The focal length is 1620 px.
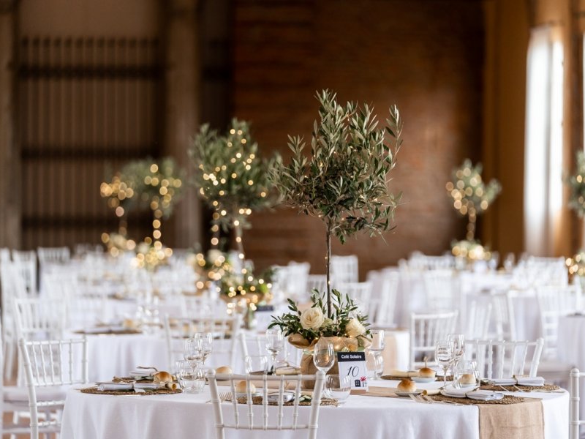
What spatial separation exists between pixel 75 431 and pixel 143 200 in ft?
51.1

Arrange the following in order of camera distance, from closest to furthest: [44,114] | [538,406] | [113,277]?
[538,406] < [113,277] < [44,114]

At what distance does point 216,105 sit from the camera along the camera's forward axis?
83.8 ft

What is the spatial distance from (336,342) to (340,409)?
0.75 metres

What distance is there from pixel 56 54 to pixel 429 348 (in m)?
17.2

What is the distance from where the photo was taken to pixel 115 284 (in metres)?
17.0

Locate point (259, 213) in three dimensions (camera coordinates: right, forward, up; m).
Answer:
(-0.48, 23.84, 0.09)

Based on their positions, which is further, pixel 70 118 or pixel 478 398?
pixel 70 118

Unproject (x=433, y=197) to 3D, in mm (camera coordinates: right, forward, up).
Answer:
(2160, 24852, 331)

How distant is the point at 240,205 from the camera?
39.8ft

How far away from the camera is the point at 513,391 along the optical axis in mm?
6446

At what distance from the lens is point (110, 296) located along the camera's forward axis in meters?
14.7

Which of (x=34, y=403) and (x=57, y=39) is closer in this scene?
(x=34, y=403)

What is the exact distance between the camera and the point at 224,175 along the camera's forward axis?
11945 mm

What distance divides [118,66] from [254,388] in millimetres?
19870

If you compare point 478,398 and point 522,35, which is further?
point 522,35

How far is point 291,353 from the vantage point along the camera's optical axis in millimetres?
7776

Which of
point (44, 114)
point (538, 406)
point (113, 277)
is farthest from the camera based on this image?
point (44, 114)

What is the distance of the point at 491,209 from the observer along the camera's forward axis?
80.8 ft

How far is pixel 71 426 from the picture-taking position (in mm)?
6535

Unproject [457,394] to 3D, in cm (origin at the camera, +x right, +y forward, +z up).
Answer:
(63, 621, -67)

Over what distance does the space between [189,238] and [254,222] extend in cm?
119

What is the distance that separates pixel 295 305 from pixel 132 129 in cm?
1902
